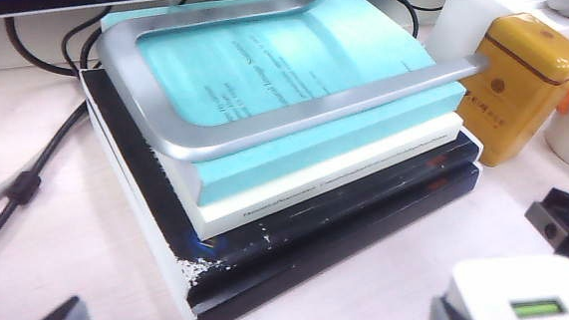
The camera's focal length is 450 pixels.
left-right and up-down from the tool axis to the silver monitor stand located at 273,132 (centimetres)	1 to the left and 7 down
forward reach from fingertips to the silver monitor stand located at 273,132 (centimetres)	19
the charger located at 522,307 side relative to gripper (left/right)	right
